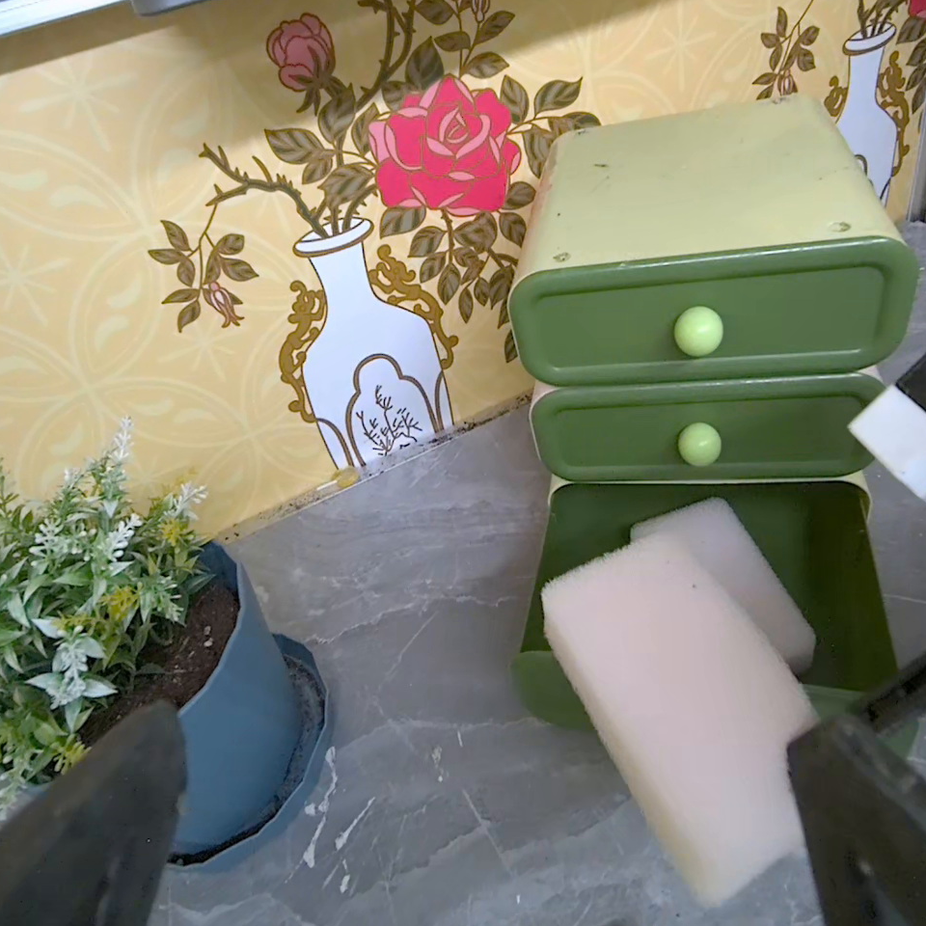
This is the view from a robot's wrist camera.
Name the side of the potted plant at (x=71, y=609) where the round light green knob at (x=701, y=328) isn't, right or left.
left
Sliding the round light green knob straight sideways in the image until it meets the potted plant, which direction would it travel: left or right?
left
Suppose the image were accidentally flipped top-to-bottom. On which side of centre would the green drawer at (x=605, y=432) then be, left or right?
right
